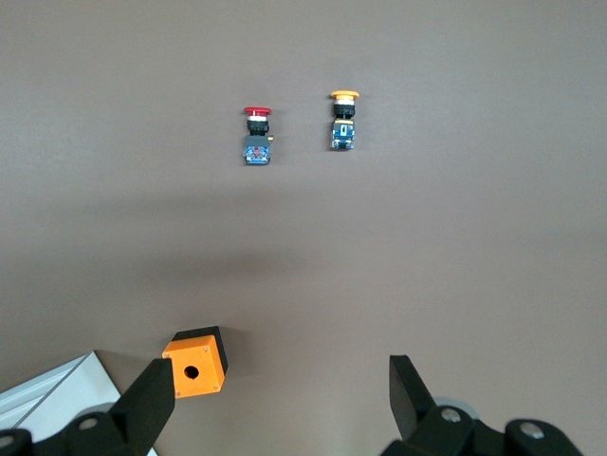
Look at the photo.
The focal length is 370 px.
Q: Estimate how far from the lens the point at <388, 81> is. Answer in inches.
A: 20.3 inches.
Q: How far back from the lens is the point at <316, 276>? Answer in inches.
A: 22.6 inches.
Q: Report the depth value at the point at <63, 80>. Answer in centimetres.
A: 51.3 centimetres.
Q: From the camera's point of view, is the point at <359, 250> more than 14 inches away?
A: Yes.
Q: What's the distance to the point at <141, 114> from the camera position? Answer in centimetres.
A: 52.4 centimetres.
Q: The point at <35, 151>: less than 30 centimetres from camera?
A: No.
